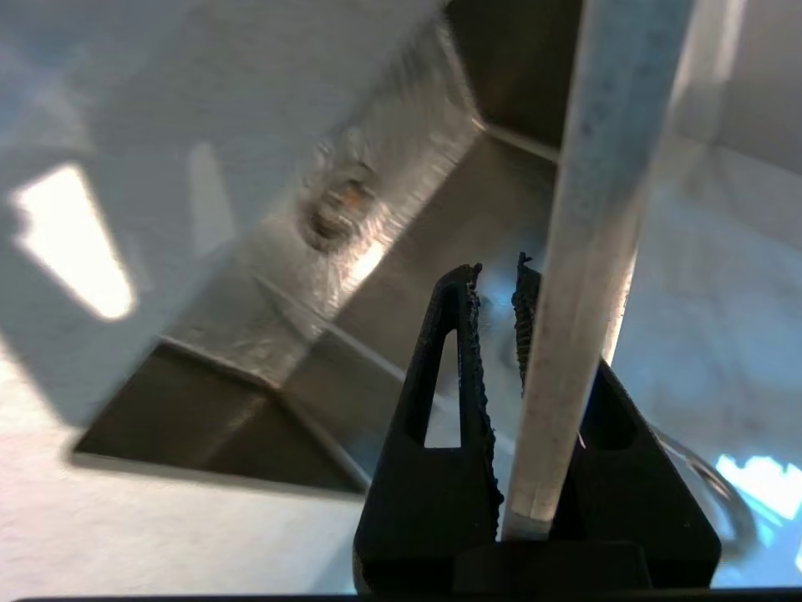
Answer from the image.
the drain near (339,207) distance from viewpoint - 65.8 centimetres
